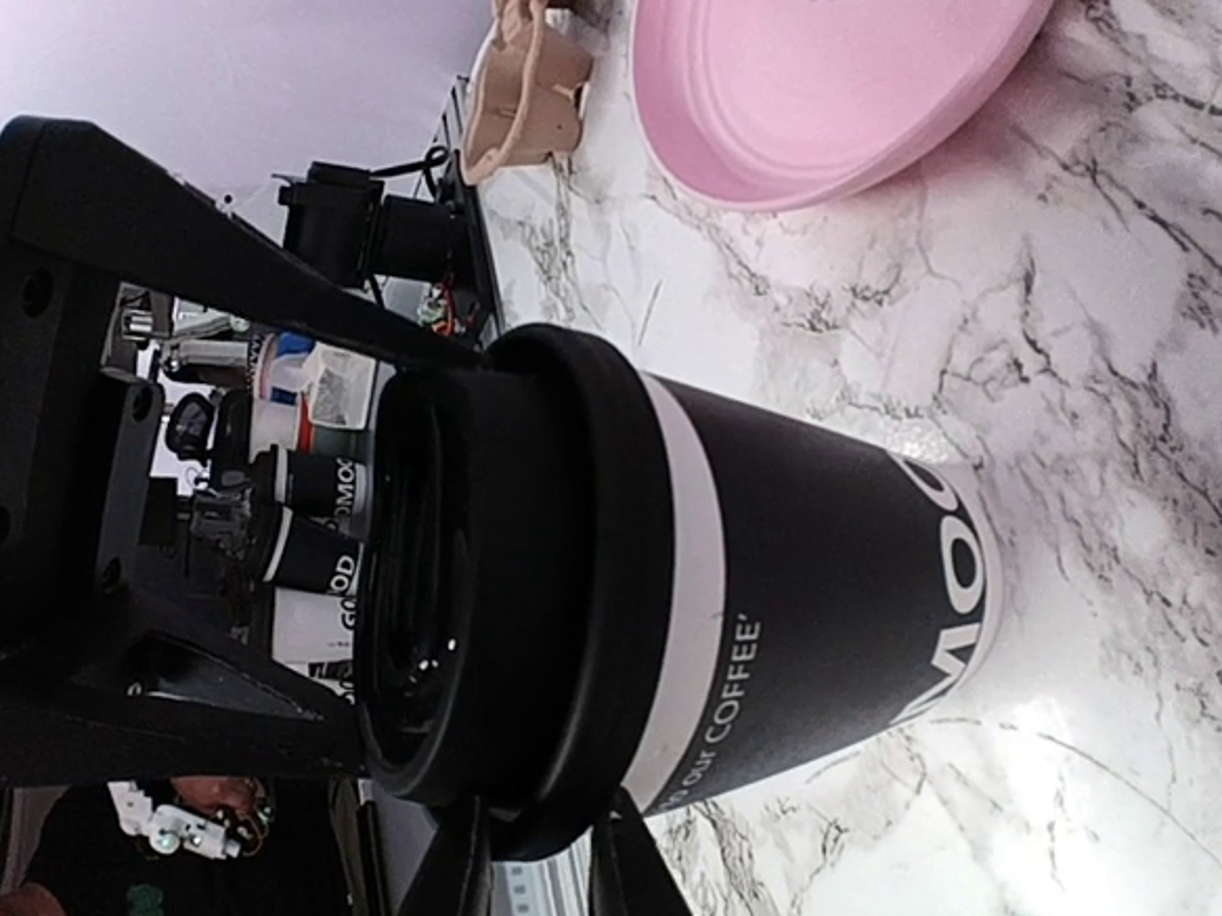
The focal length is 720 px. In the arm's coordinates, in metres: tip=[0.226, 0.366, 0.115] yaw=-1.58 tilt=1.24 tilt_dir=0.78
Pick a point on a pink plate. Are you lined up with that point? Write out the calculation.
Pink plate: at (799, 78)
Where the gripper would land if lowered vertically: (965, 730)
Offset right in the picture ≈ -0.013 m
Offset up in the picture ≈ 0.196 m
Picture right, in the arm's axes = (cos(yaw), sin(yaw)) = (cos(-1.58), sin(-1.58)) = (-0.009, -1.000)
Picture up, in the arm's axes = (-sin(yaw), cos(yaw)) = (1.000, -0.009)
Move = offset right × picture right + offset up × picture up = -0.013 × (-0.009, -1.000) + 0.196 × (1.000, -0.009) = (0.196, 0.011) m
New position = tip + move = (0.226, 0.366) + (0.196, 0.011) = (0.422, 0.377) m
Length of the move = √(0.196² + 0.011²) = 0.196 m
Lined up (within 0.02 m)? 0.196 ≥ 0.02, so no
